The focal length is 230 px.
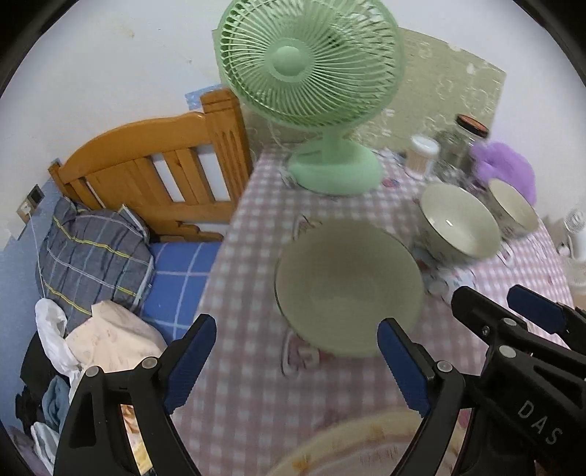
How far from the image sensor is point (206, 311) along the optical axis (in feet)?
0.79

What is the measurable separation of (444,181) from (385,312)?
0.34 meters

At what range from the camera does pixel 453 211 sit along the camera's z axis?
0.827 feet

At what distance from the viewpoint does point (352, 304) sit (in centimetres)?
20.5

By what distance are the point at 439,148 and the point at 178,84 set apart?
538mm

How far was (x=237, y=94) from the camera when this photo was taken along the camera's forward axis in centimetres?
22.4

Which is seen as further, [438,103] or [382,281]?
[438,103]

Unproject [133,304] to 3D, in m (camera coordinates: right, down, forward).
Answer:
(-0.494, 0.147, 0.545)

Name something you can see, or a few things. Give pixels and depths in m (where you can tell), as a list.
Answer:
- large pale green bowl (348,286): 0.215 m
- wooden headboard (154,172): 0.530 m
- mid-sized bowl (458,223): 0.255 m
- small patterned bowl (513,209)

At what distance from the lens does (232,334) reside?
0.735 ft

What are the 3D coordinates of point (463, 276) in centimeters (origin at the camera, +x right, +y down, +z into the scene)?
(23.0, 2.8, 24.4)

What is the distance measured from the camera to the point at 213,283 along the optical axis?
0.854 ft

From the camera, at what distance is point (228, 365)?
204mm

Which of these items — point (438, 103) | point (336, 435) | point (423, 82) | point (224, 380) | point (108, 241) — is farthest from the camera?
point (108, 241)

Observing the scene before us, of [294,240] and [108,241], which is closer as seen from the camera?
[294,240]

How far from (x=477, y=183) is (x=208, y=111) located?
58.2cm

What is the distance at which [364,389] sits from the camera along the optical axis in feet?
0.60

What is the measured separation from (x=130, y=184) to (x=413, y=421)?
84.2cm
